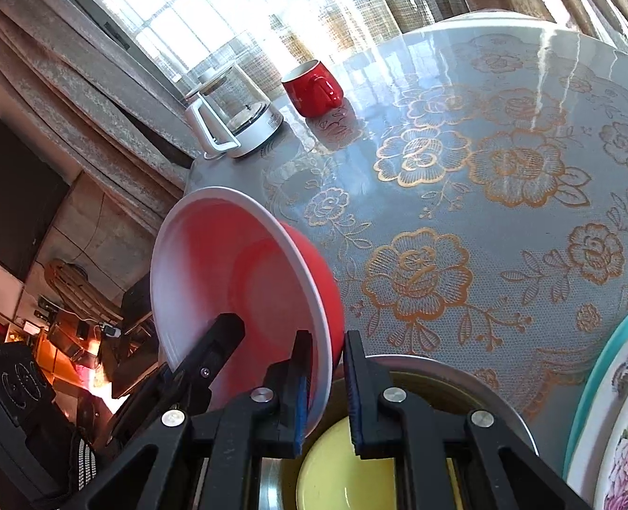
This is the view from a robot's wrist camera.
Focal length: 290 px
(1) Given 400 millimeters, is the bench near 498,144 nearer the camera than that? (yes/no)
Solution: yes
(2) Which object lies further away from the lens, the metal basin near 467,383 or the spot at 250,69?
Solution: the spot at 250,69
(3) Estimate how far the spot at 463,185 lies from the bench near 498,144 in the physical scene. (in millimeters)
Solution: 75 millimeters
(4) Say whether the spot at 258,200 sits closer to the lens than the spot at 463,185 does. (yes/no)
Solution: no
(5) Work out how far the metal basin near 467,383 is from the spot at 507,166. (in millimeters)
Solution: 220 millimeters
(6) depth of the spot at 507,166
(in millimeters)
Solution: 231 millimeters
